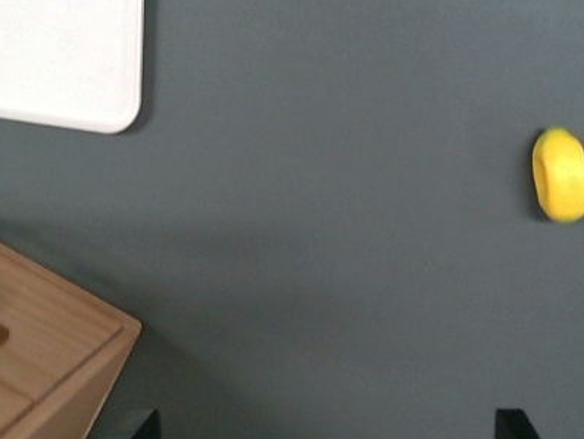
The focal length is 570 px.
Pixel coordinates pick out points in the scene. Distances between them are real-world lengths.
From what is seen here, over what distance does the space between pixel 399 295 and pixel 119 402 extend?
337 mm

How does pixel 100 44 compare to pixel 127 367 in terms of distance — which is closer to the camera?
pixel 100 44

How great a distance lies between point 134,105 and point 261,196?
148 millimetres

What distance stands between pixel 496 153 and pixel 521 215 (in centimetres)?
6.6

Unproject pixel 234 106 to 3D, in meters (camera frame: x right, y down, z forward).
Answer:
(-0.053, -0.107, 0.550)

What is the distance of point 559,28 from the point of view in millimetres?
482

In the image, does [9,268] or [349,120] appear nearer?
[349,120]

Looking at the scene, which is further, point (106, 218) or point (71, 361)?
point (106, 218)

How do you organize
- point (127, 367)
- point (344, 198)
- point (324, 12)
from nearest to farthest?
1. point (324, 12)
2. point (344, 198)
3. point (127, 367)

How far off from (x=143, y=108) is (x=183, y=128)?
0.04 metres

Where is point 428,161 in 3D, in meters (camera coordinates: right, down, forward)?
(0.131, -0.055, 0.531)

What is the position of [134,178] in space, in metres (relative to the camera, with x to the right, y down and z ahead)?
(-0.155, -0.040, 0.584)

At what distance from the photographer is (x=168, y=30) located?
0.54 meters

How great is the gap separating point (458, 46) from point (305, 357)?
1.140ft

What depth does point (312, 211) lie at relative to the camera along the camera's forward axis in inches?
22.13

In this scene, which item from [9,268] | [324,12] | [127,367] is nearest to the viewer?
[324,12]

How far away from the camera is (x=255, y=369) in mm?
616

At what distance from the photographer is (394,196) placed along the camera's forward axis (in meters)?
0.55

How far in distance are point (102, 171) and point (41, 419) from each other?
0.24 m

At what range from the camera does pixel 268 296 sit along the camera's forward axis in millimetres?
592

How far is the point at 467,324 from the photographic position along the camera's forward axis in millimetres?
565

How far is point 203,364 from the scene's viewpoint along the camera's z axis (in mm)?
624

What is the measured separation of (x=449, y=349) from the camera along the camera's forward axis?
575 mm
